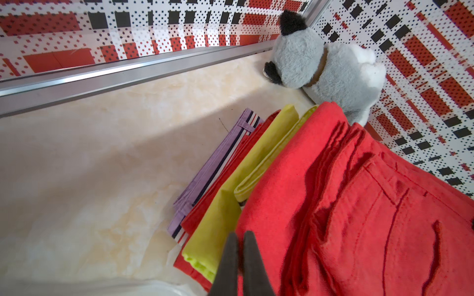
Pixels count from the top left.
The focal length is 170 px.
Relative to the gripper, is the red trousers at pixel (x=359, y=225) on the right or the left in this photo? -> Right
To open up space between the gripper and the grey-white plush toy, which way should the gripper move sideways? -> Left
Toward the grey-white plush toy: does the red trousers at pixel (x=359, y=225) go closer to the camera or farther from the camera? -> Farther
Direction in the image for moving the red trousers at pixel (x=359, y=225) to the grey-white plush toy? Answer up or down. -> Up
